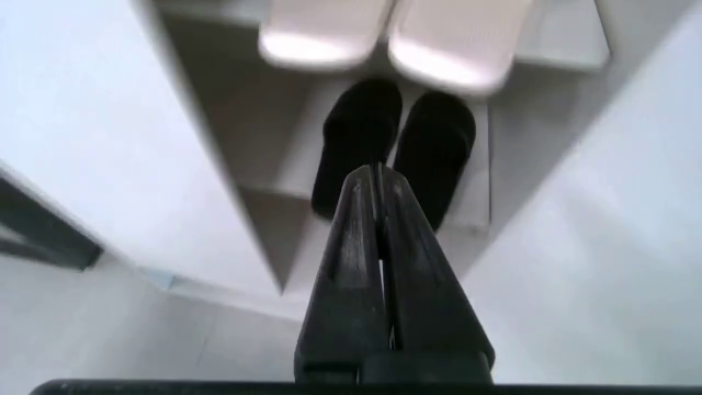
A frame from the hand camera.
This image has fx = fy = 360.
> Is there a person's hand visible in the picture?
No, none is visible.
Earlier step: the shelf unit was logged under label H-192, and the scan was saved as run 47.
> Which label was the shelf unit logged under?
H-192
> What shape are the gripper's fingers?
They are long wedges that taper to narrow tips.
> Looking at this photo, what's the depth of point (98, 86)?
0.223 m
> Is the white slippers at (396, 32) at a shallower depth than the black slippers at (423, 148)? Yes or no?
yes
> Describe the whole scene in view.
A black two-fingered gripper points toward a white shelf unit holding footwear. A dark pair of slippers sits on one shelf, and a pale pair is partly visible at the top of the image. A light grey floor shows at the lower left.
